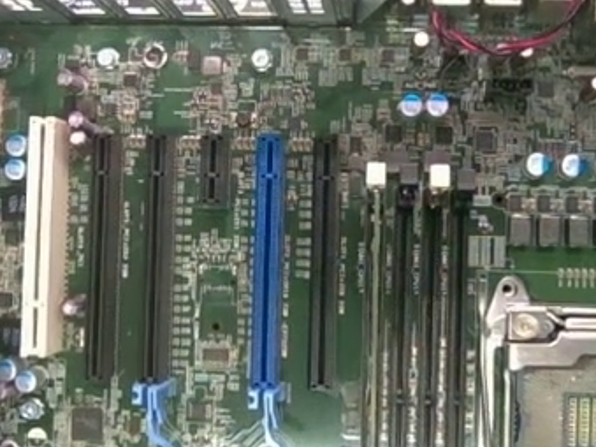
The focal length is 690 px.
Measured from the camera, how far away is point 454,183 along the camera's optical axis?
0.795 feet

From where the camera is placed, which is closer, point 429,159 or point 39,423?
point 429,159

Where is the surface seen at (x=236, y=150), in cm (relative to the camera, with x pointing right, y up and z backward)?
(-2.2, 2.7, -26.0)

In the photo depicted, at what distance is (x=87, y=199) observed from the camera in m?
0.265

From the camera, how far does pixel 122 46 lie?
266mm

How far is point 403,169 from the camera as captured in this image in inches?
9.22

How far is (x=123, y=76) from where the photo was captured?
26.5 centimetres

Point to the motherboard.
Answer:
(211, 312)

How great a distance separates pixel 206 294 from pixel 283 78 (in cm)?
8.5

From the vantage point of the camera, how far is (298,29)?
25.9 centimetres

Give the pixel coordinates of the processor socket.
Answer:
(595, 400)

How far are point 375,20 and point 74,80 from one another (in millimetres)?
114

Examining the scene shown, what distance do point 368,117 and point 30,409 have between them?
16.6 centimetres

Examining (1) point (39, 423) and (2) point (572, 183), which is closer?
(2) point (572, 183)

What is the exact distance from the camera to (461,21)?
25.0cm

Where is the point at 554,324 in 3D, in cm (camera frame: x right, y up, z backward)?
(9.2, -3.6, -24.2)

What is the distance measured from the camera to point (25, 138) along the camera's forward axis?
262mm
